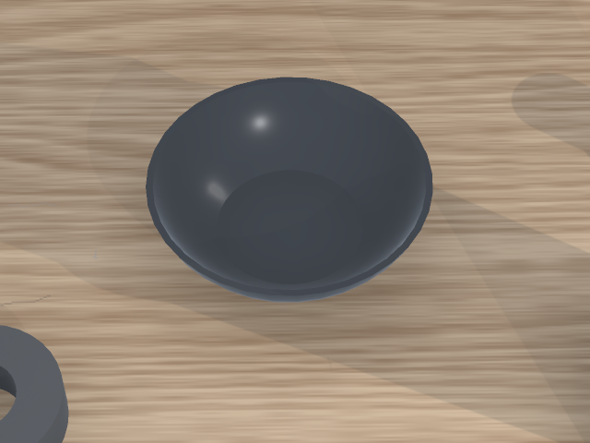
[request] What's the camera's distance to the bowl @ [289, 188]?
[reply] Its depth is about 69.0 cm.
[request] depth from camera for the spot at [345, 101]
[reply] The spot at [345, 101] sits about 68.8 cm away.
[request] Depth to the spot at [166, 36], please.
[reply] Close to 75.8 cm.
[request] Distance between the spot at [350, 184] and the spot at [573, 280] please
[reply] 10.7 cm
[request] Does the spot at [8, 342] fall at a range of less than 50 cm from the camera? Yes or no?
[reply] no
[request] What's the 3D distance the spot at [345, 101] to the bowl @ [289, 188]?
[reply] approx 4.6 cm
